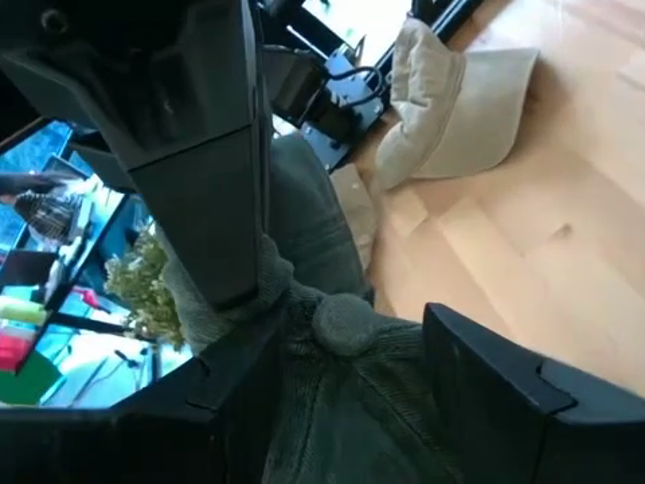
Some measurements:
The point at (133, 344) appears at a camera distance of 3217 mm.
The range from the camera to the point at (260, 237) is 97 mm.
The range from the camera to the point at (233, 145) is 97 mm.
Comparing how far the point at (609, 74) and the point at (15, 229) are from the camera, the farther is the point at (15, 229).
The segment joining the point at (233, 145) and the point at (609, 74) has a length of 432 mm.
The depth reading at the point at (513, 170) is 438 mm.
